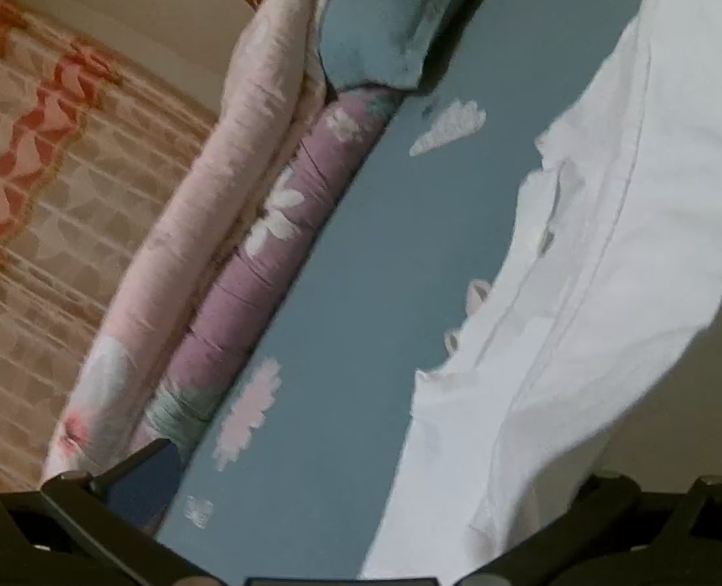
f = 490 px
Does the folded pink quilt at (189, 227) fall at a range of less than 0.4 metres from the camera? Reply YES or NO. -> NO
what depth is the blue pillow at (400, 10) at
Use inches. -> 24.5 inches
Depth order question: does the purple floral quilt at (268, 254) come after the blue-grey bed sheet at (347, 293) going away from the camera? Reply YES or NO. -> YES
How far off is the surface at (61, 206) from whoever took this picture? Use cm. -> 197.5 centimetres
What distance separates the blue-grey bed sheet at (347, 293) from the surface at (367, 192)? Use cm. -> 18.1 centimetres
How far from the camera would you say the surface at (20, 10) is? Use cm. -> 177.4 centimetres
